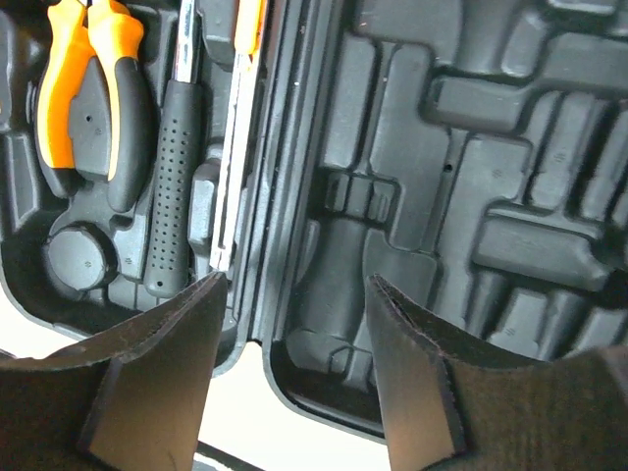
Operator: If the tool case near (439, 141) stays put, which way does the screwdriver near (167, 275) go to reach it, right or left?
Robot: right
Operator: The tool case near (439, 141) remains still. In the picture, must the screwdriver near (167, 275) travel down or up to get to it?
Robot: up
